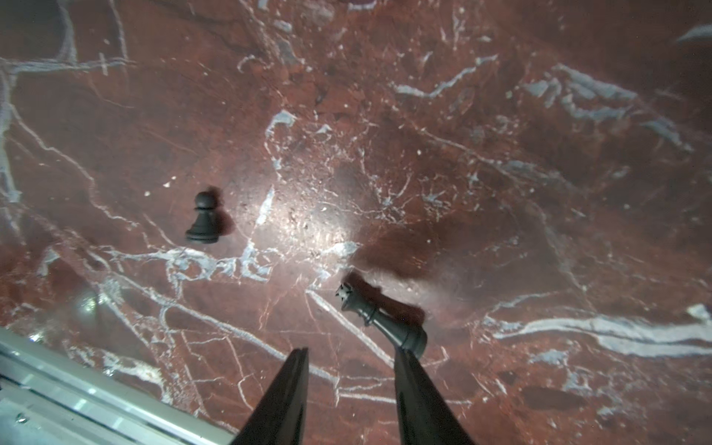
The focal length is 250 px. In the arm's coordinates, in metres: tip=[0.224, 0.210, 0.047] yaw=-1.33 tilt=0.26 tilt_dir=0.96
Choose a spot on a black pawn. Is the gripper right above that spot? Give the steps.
Black pawn: pixel (204, 232)
Spot straight below the gripper: (362, 309)
Offset right in the picture: about -0.081 m
Offset up in the picture: about 0.033 m
Picture right, in the arm's axes = (cos(yaw), sin(yaw)) = (cos(-1.33), sin(-1.33)) = (0.238, -0.971)
Picture up, in the arm's axes = (-sin(yaw), cos(yaw)) = (0.971, 0.238)
Move = offset right * picture right + offset up * picture up = -0.081 * (0.238, -0.971) + 0.033 * (0.971, 0.238) = (0.013, 0.087) m
Target = tip + move = (0.224, 0.210) + (0.013, 0.087) = (0.237, 0.297) m
Distance to move = sqrt(0.013^2 + 0.087^2) = 0.088 m
Lined up (within 0.02 m)? 0.088 >= 0.02, so no
